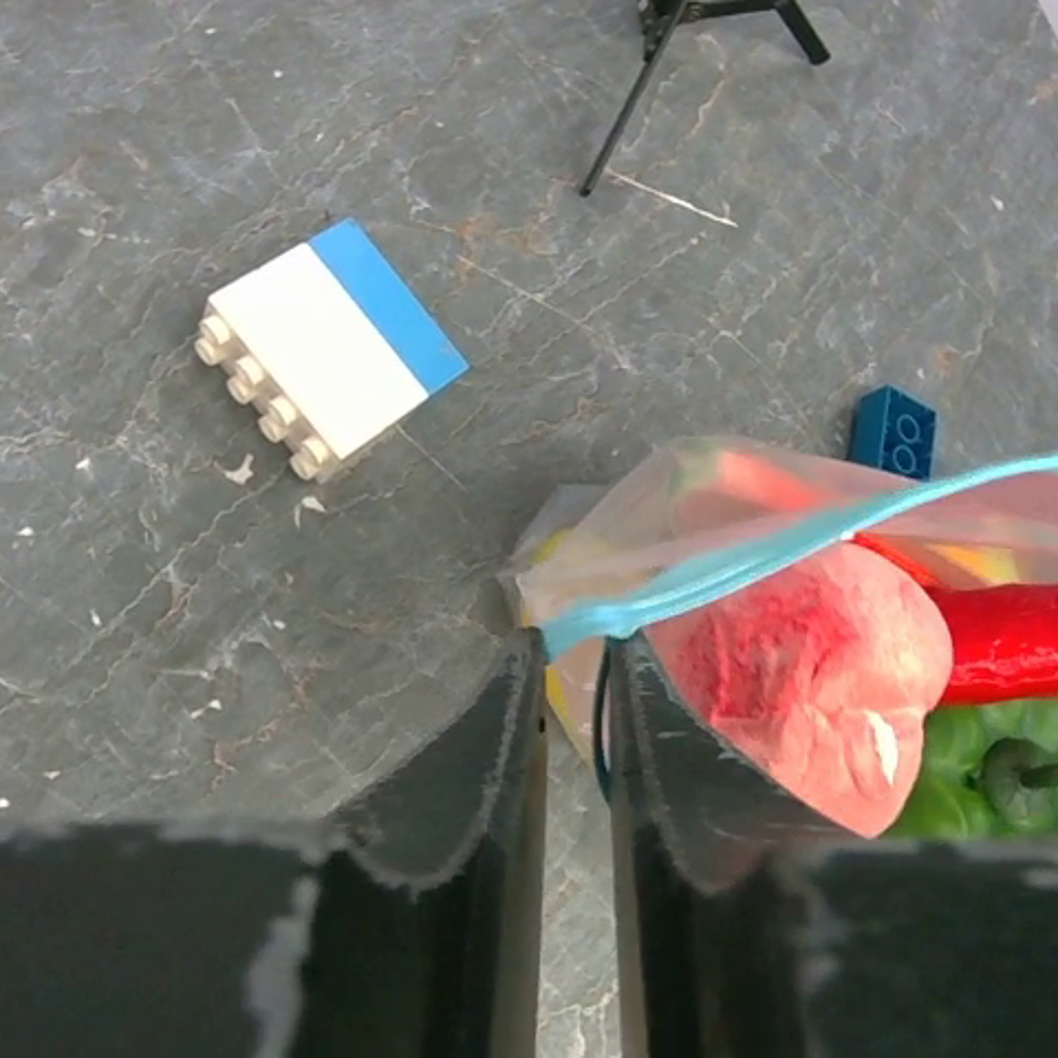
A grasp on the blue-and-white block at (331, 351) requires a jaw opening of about 6.5 centimetres.
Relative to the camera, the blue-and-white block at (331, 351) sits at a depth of 30.4 centimetres.
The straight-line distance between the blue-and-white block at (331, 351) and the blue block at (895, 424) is 25.5 centimetres.
